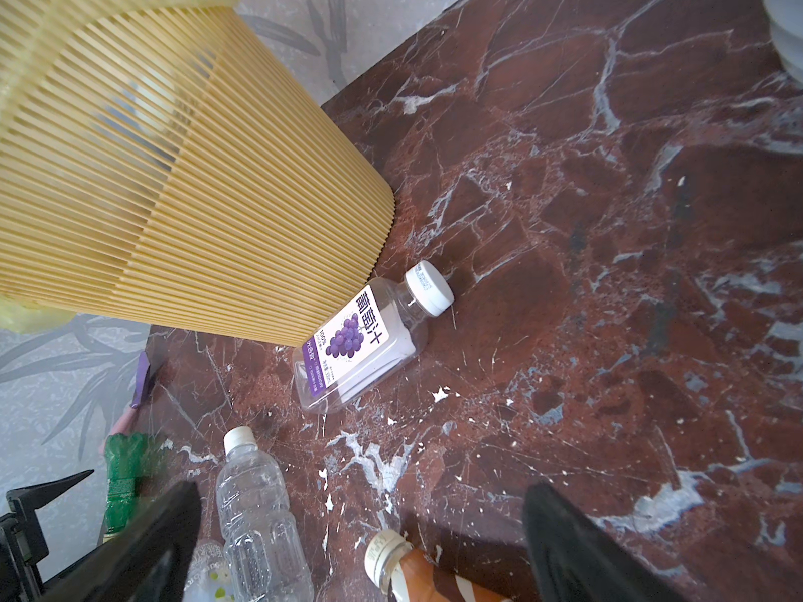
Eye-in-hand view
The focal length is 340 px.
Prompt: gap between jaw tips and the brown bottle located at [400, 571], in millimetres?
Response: Distance is 164 millimetres.

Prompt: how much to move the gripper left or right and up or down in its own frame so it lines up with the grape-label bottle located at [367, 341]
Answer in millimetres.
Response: It's 11 millimetres right and 61 millimetres down in the gripper's frame.

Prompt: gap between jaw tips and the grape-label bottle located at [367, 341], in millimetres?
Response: Distance is 180 millimetres.

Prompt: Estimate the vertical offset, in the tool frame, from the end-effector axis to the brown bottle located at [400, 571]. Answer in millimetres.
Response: The up/down move of the end effector in its own frame that lines it up with the brown bottle located at [400, 571] is 151 millimetres down.

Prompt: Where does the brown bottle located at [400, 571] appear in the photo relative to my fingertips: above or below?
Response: In the photo, the brown bottle located at [400, 571] is below the fingertips.

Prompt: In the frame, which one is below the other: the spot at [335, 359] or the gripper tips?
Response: In the frame, the gripper tips are below the spot at [335, 359].

